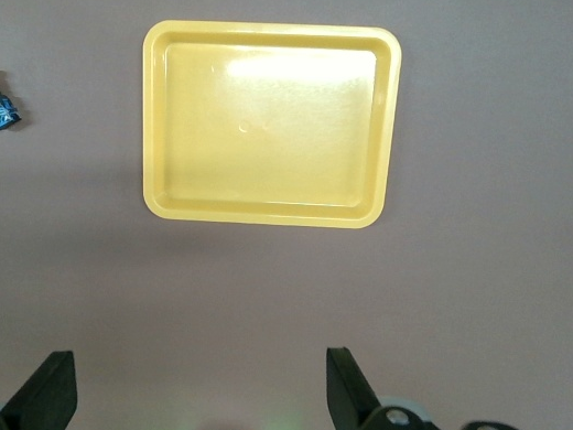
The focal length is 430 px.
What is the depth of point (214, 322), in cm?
65.7
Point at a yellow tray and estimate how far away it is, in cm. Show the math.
Pixel: (269, 116)
Opposite edges: (144, 119), (391, 129)
Span in the image = sqrt((391 - 144)^2 + (129 - 119)^2) = 247 px
Real span: about 32.6 cm
Depth = focal length * real span / span in the image = 430 * 32.6 / 247 = 56.8 cm
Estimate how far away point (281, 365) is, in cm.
66.6
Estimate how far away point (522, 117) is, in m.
0.57
